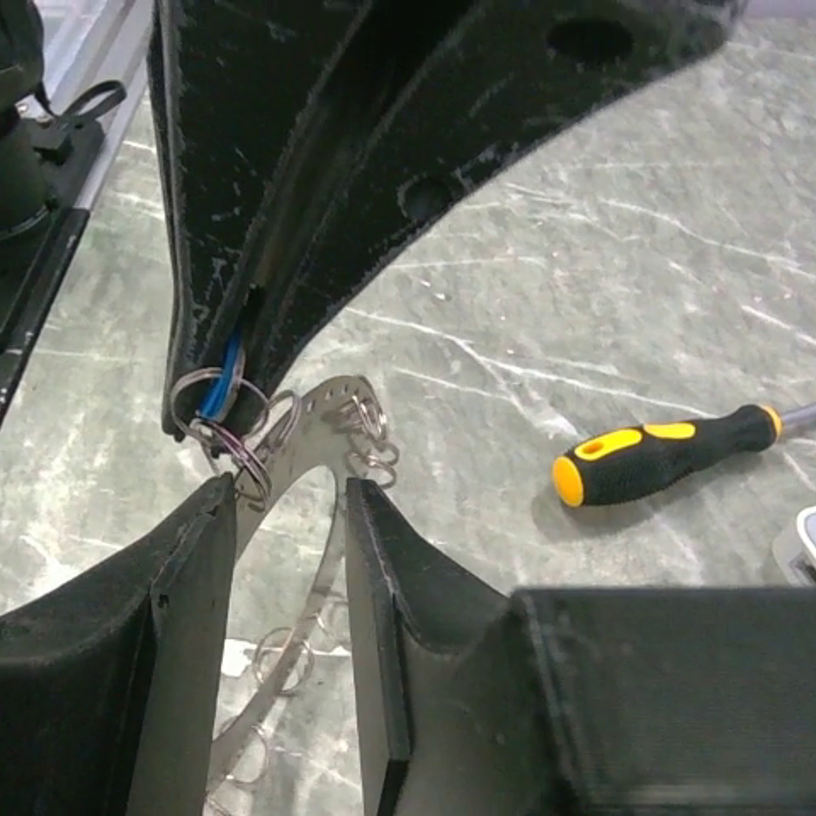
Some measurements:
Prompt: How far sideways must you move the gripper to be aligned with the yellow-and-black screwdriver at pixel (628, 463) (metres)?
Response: Right: 0.13m

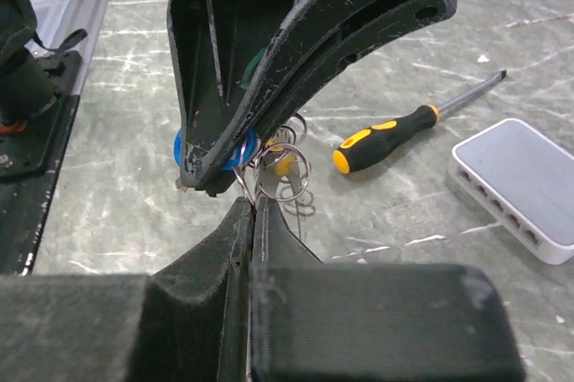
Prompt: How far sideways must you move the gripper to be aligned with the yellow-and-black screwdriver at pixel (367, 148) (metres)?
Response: Right: 0.08m

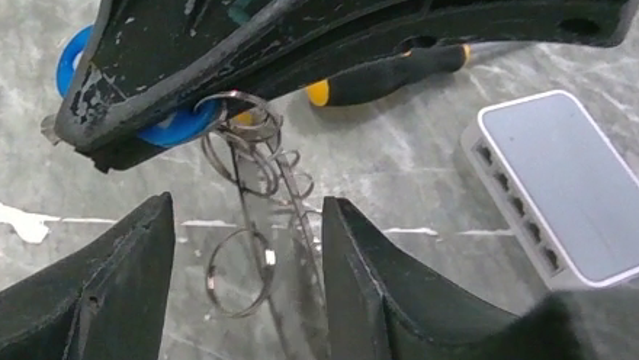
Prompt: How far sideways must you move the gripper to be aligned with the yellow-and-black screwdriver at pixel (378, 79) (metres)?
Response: Right: 0.06m

